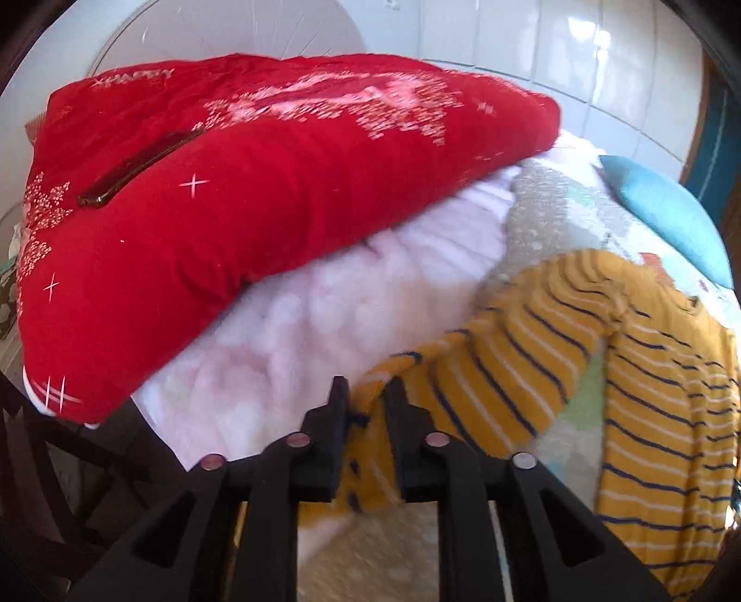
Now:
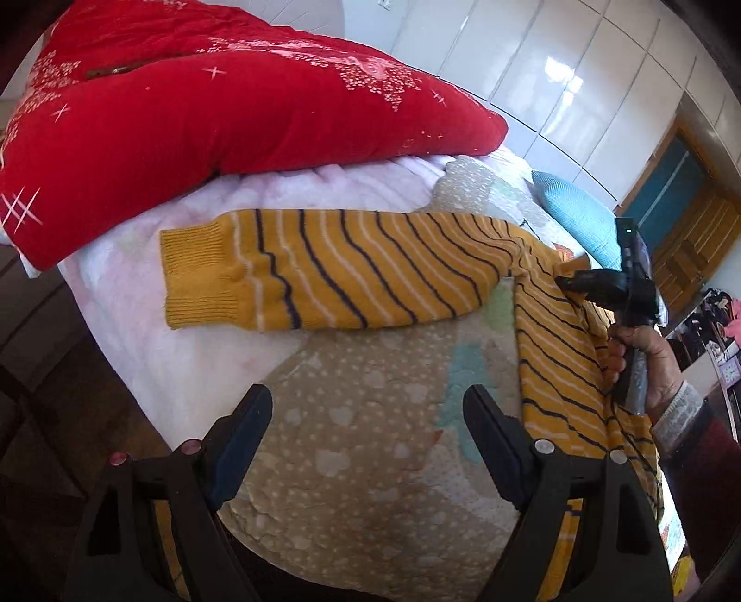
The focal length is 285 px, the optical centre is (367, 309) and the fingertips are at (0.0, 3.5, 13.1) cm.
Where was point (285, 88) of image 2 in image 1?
[292, 167]
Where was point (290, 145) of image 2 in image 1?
[323, 230]
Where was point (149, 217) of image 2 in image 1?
[186, 359]
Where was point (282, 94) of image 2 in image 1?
[292, 179]
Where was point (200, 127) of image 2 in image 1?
[196, 264]
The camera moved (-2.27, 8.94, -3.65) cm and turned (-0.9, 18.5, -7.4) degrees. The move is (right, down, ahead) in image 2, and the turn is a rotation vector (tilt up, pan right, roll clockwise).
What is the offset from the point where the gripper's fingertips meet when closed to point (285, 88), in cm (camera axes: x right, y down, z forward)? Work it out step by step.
Same point in image 1: (292, 167)
Lens distortion: too large to triangulate
Depth by eye ≈ 20.1 cm
Right of the camera ≈ -7.7 cm
Down from the camera ≈ -20.9 cm
From the fingertips = (right, down, depth) − fingertips = (-7.7, -20.9, 20.1) − (0.0, 3.5, 13.1) = (-7.7, -24.4, 7.0) cm
Between the fingers? no
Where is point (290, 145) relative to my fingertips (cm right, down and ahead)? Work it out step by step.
Same point in image 1: (323, 230)
Lens distortion: too large to triangulate
Depth by eye ≈ 24.5 cm
Right of the camera ≈ -7.8 cm
Down from the camera ≈ -16.5 cm
From the fingertips = (right, down, depth) − fingertips = (-7.8, -16.5, 24.5) − (0.0, 3.5, 13.1) = (-7.8, -20.0, 11.4) cm
Between the fingers? no
